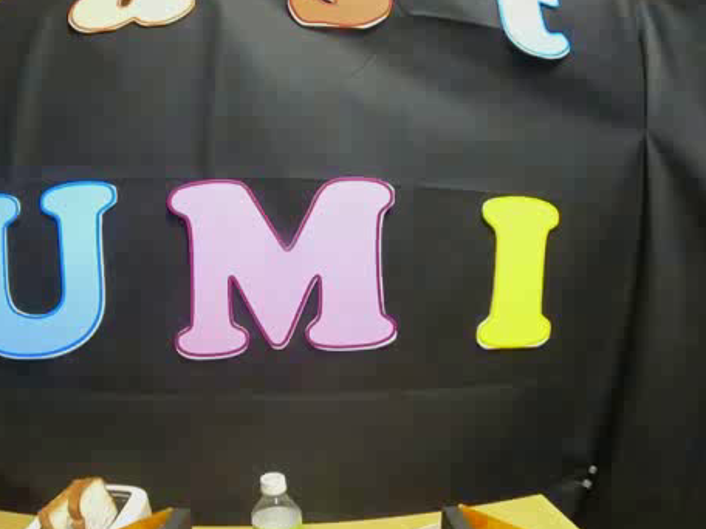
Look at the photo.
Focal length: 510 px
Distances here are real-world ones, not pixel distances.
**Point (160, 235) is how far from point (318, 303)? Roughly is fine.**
Approx. 27 cm

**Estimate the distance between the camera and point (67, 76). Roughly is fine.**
Approx. 70 cm

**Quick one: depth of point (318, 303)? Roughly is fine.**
Approx. 78 cm

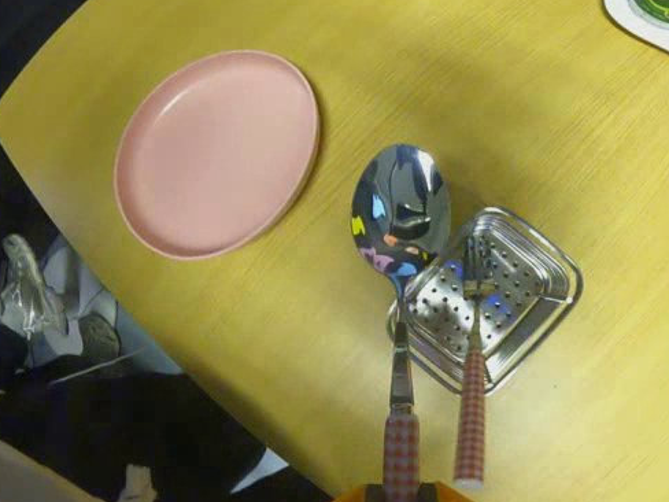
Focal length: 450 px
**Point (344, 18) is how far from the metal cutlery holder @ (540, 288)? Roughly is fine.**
Approx. 33 cm

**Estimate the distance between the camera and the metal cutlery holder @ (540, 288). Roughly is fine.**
Approx. 30 cm

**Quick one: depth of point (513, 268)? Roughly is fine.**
Approx. 30 cm

